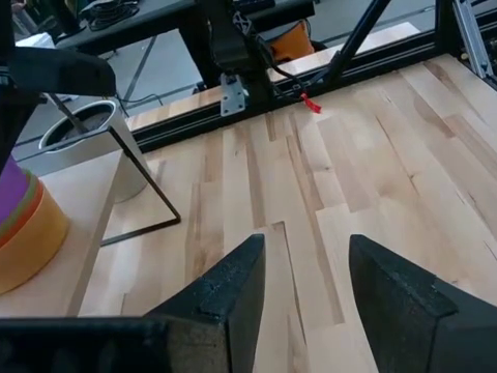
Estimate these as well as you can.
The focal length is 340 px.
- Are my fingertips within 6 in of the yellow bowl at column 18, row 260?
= No
